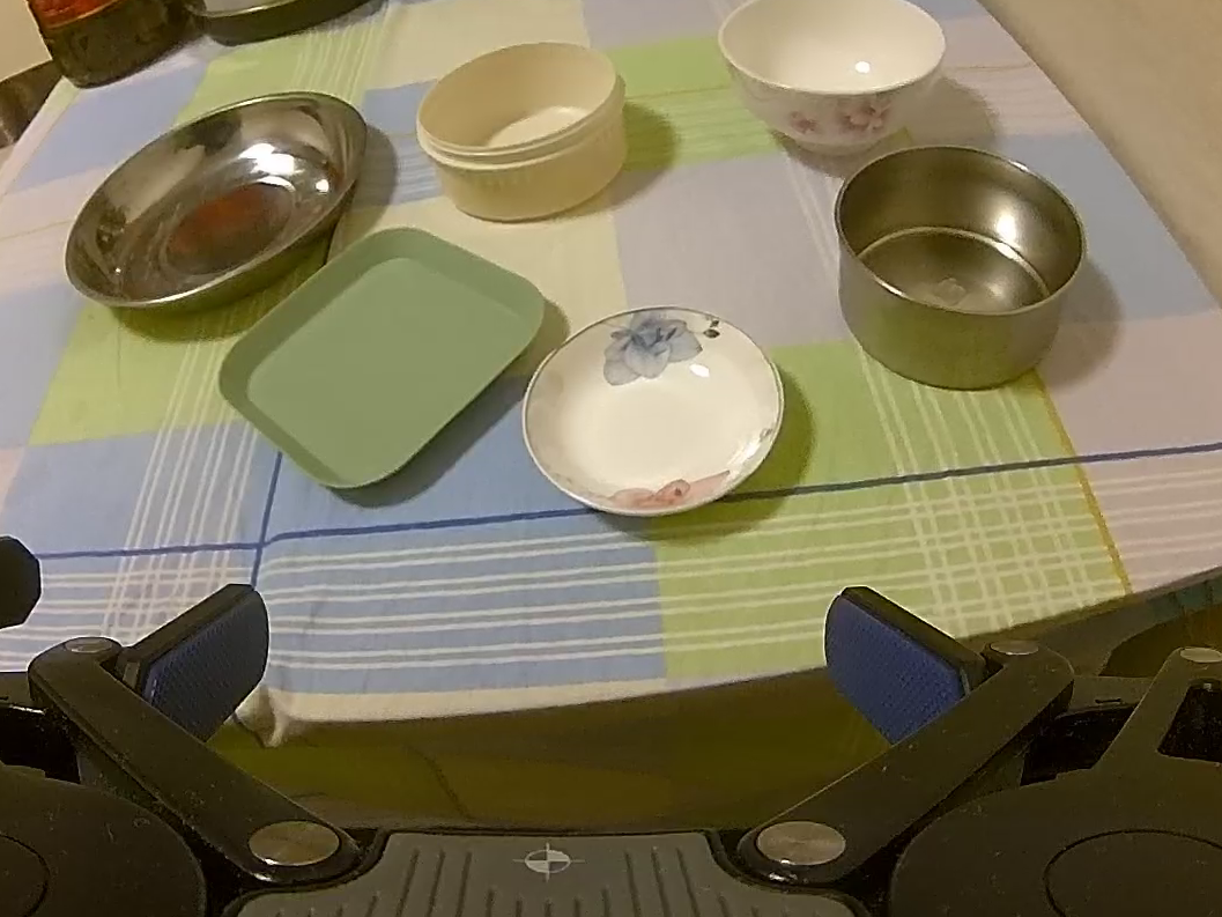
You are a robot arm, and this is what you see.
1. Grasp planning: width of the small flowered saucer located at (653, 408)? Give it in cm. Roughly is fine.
I'd say 10 centimetres.
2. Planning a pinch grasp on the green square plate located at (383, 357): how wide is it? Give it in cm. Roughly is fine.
Just about 14 centimetres.
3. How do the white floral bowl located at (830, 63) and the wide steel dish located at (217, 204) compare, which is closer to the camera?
The closer one is the white floral bowl.
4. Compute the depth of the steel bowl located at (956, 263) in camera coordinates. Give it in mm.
The depth is 380 millimetres.
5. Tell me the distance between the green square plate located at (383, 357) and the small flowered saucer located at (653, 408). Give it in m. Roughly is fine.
approx 0.14 metres
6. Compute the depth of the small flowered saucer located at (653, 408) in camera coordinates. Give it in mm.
It's roughly 365 millimetres from the lens.
